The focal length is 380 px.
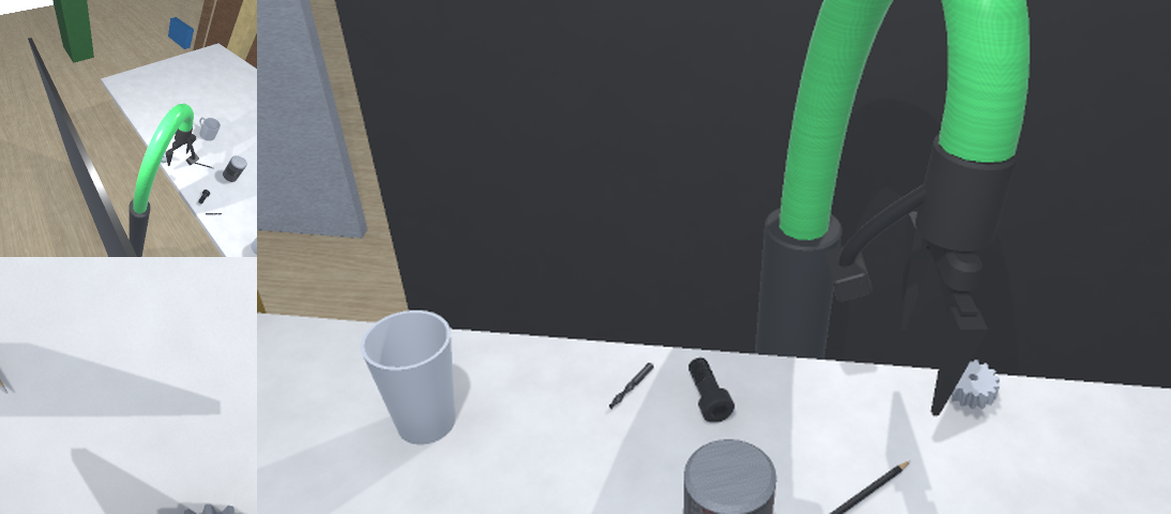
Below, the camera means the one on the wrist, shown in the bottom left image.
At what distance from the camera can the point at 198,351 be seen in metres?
0.147

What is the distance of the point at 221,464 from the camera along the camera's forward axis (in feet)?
0.534

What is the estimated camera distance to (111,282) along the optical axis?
14.3cm

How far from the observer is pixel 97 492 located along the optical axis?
17.8cm
